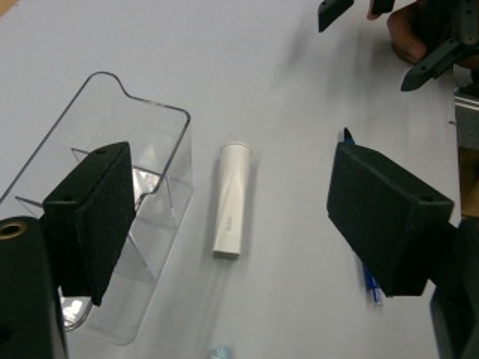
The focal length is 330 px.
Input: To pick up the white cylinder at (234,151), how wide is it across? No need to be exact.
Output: 2 cm
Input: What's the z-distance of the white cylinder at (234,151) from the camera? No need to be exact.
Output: 25 cm
